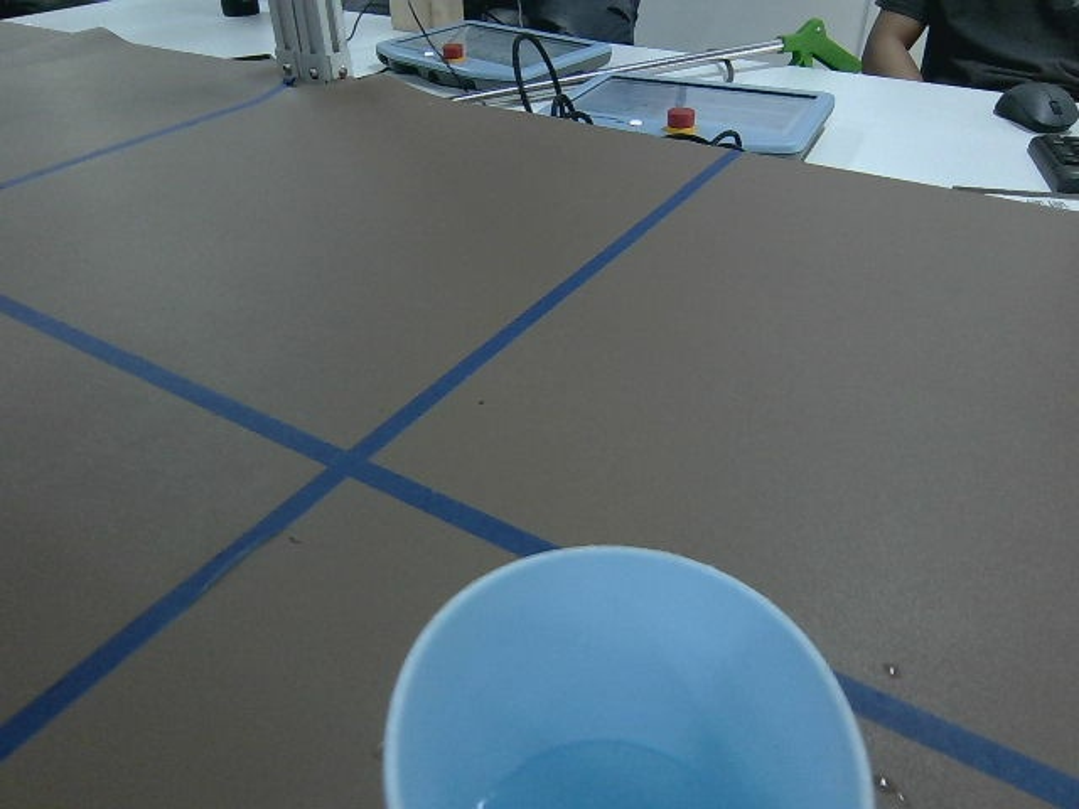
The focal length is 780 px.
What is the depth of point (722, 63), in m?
1.11
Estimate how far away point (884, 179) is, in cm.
51.4
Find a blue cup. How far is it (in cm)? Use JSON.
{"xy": [628, 678], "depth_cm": 17.0}
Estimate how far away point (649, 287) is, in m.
0.40
